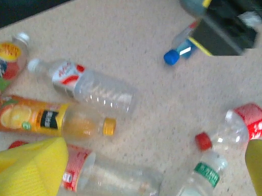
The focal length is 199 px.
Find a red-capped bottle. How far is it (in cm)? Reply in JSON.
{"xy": [255, 119], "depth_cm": 34.4}
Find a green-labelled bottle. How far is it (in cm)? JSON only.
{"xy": [204, 176], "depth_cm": 29.9}
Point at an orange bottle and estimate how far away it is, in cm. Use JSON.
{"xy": [46, 119], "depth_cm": 32.0}
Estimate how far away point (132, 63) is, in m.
0.47
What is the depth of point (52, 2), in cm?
54.5
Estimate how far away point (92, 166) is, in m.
0.29
